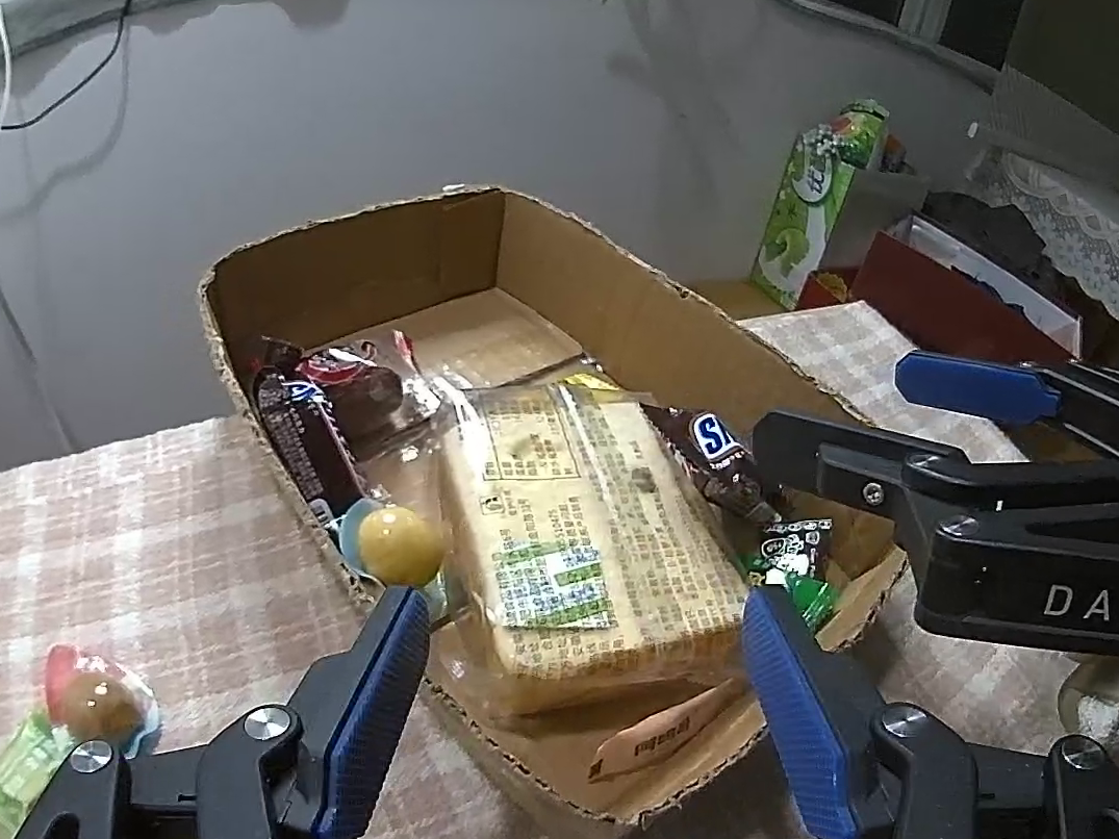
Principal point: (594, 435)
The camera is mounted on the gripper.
Give the yellow ball candy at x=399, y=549's coordinates in the camera frame, in cm, with axes x right, y down, z forward.
Answer:
(-5.4, 3.4, 17.8)
